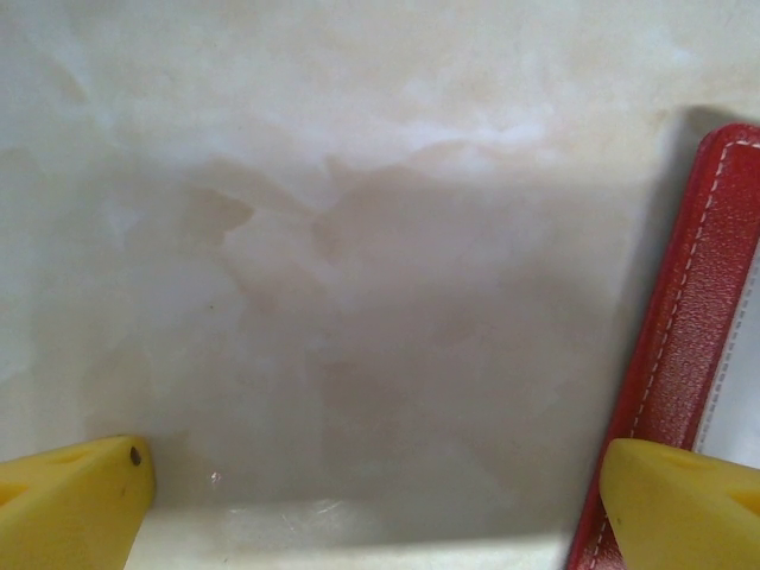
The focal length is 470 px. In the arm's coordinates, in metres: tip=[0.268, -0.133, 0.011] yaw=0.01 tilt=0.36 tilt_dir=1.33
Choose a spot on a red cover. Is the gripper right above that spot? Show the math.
Red cover: pixel (716, 232)
Where the gripper would land: (375, 456)
Error right in the image ≈ 0.061 m
Error up in the image ≈ 0.045 m
Image right, in the arm's axes = (cos(yaw), sin(yaw)) = (cos(0.01), sin(0.01)) = (1.000, 0.010)
Image up, in the arm's axes = (-sin(yaw), cos(yaw)) = (-0.010, 1.000)
Move = error right × image right + error up × image up = 0.061 × (1.000, 0.010) + 0.045 × (-0.010, 1.000) = (0.061, 0.046) m
New position = tip + move = (0.268, -0.133) + (0.061, 0.046) = (0.329, -0.087) m
Distance to move = √(0.061² + 0.046²) = 0.076 m
Lined up (within 0.02 m)? 0.076 ≥ 0.02, so no
